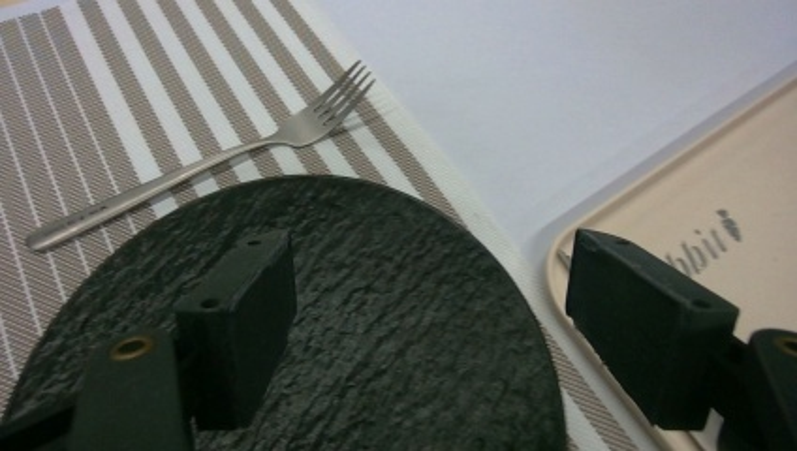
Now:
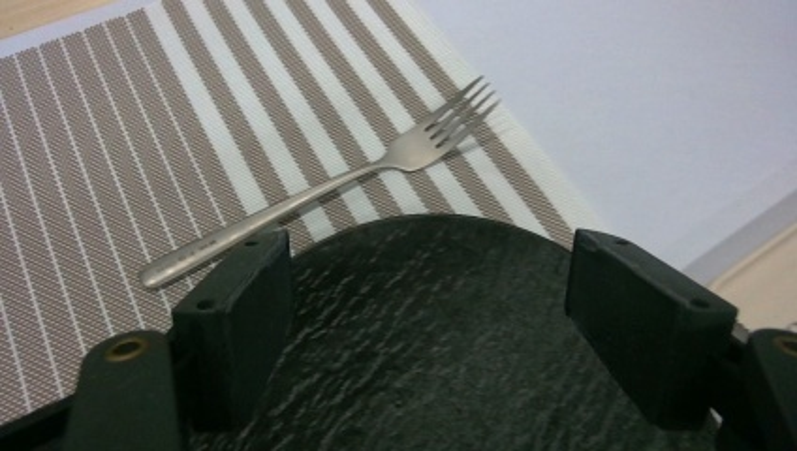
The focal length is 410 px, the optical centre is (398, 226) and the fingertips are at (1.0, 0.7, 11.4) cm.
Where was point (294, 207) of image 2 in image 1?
[186, 176]
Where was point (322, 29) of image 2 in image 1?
[227, 25]
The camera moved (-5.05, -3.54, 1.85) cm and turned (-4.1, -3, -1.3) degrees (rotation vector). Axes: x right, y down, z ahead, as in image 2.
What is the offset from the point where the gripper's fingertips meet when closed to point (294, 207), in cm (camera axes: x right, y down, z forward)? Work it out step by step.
Match in image 1: (186, 176)
Lens distortion: small
Without the rotation = (186, 176) rotated by (4.1, 3, 1.3) degrees = (212, 143)
Shift in x = 212 − 294 = -82 px
Pixels from centre = 212 − 398 = -186 px
Depth = (focal length × move right − pixels from centre × move ahead) ÷ shift = (410 × (-5.05) − (-186) × 1.85) ÷ (-82) = (-2070.5 − (-344.1)) ÷ (-82) = -1726.4 ÷ (-82) = 21.1 cm
Right of the camera = (x − centre x) × depth ÷ focal length = (294 − 398) × 21.1 ÷ 410 = -5.4 cm
Down from the camera = (y − centre y) × depth ÷ focal length = (207 − 226) × 21.1 ÷ 410 = -1.0 cm
Offset = (right, down, depth) − fingertips = (-5.4, -1.0, 21.1) − (1.0, 0.7, 11.4) = (-6.4, -1.7, 9.7) cm
Would closing now pinch that exact spot? no
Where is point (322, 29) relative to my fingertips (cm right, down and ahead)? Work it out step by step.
Match in image 1: (227, 25)
Lens distortion: small
Without the rotation = (227, 25) rotated by (4.1, 3, 1.3) degrees = (251, -12)
Shift in x = 251 − 322 = -71 px
Pixels from centre = 251 − 398 = -147 px
Depth = (focal length × move right − pixels from centre × move ahead) ÷ shift = (410 × (-5.05) − (-147) × 1.85) ÷ (-71) = (-2070.5 − (-271.95)) ÷ (-71) = -1798.55 ÷ (-71) = 25.3 cm
Right of the camera = (x − centre x) × depth ÷ focal length = (322 − 398) × 25.3 ÷ 410 = -4.7 cm
Down from the camera = (y − centre y) × depth ÷ focal length = (29 − 226) × 25.3 ÷ 410 = -12.2 cm
Offset = (right, down, depth) − fingertips = (-4.7, -12.2, 25.3) − (1.0, 0.7, 11.4) = (-5.7, -12.9, 13.9) cm
Would closing now pinch that exact spot? no
